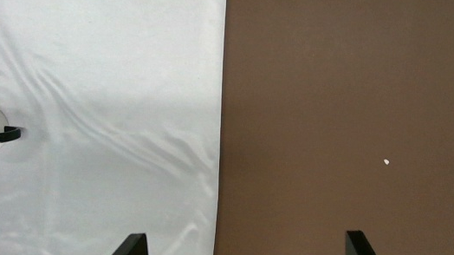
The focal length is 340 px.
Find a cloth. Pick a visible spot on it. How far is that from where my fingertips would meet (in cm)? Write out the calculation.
Where the fingertips would meet: pixel (247, 237), depth ~ 16.4 cm
Cloth: pixel (108, 20), depth ~ 55.5 cm
Forward = object depth - fingertip depth = 55.5 - 16.4 = 39.1 cm
Right of the fingertips ~ -25.7 cm
Down from the fingertips ~ -21.7 cm
Distance = sqrt(forward**2 + right**2 + down**2) = sqrt(39.1**2 + (-25.7)**2 + (-21.7)**2) = 51.6 cm
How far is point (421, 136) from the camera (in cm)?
59.6
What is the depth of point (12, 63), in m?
0.56
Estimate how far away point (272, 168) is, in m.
0.60
